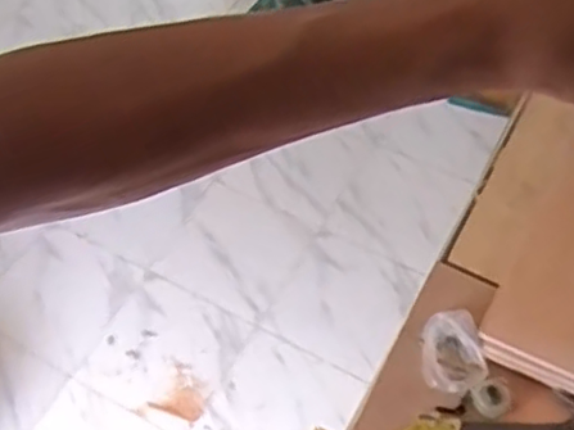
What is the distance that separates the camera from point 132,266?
216.7cm

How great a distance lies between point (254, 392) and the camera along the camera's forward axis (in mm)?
2011

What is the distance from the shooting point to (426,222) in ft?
7.137

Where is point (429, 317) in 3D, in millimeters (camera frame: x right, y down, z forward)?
(243, 175, 1377)

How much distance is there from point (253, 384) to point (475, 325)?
32.06 inches

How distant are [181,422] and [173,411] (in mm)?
33

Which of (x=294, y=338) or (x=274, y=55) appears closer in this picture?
(x=274, y=55)

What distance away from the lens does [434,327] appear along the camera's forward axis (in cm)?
136.0

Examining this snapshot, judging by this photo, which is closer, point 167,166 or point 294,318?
point 167,166

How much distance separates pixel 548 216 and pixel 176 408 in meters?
1.012

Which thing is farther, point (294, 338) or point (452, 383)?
point (294, 338)

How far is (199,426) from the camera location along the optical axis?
1.908 m

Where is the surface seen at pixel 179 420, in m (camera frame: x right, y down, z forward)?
(-0.260, 0.493, 1.932)

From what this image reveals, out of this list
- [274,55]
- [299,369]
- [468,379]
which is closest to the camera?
[274,55]

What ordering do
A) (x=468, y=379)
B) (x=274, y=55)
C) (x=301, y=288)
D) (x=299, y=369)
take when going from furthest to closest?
(x=301, y=288) > (x=299, y=369) > (x=468, y=379) > (x=274, y=55)

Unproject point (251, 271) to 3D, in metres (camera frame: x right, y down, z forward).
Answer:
(-0.100, 0.157, 2.227)

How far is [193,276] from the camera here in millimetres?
2206

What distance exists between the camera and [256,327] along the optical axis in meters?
2.127

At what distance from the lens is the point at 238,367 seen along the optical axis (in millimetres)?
2050

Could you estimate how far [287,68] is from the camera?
0.312 metres

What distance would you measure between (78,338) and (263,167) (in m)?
0.694

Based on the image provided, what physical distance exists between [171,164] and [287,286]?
1911 millimetres

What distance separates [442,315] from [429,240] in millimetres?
812
